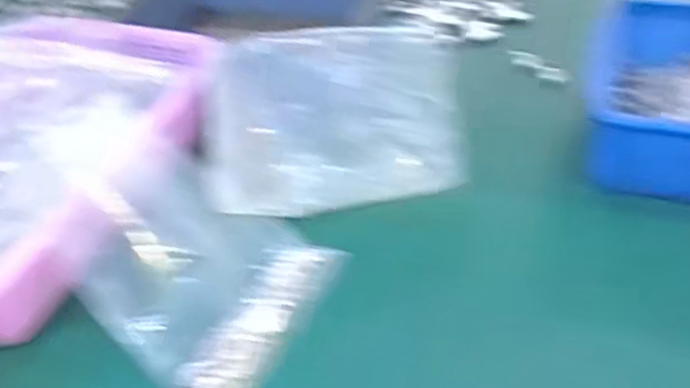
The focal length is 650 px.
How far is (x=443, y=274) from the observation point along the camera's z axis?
1.641 feet

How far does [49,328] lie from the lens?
0.43 meters

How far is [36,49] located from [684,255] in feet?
1.73

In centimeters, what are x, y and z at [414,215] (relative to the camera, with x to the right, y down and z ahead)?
(5.3, 1.7, 50.1)

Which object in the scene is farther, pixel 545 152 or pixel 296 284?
pixel 545 152

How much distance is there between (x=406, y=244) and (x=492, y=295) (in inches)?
2.93

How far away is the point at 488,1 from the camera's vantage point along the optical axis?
684mm

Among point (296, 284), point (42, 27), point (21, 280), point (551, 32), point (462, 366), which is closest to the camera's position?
point (21, 280)

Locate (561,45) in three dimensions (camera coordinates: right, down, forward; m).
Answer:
(0.205, -0.141, 0.621)

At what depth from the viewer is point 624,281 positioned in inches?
18.19

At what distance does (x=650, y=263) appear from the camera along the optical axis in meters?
0.46

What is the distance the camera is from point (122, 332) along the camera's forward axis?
1.234ft

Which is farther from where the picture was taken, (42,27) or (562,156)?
(42,27)

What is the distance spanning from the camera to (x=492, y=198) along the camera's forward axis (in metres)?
0.50

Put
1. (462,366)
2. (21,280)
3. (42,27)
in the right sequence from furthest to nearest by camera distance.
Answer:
(42,27), (462,366), (21,280)

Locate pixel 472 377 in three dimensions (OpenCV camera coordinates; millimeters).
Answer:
(93, 135, 480)

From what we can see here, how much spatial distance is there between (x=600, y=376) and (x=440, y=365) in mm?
111

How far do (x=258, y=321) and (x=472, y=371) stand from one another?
173 mm

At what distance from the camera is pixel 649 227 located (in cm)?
46.4

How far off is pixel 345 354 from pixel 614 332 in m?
0.19

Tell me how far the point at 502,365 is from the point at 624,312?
9.4 cm

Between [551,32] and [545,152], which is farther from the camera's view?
[551,32]

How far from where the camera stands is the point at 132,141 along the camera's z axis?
46.1 cm
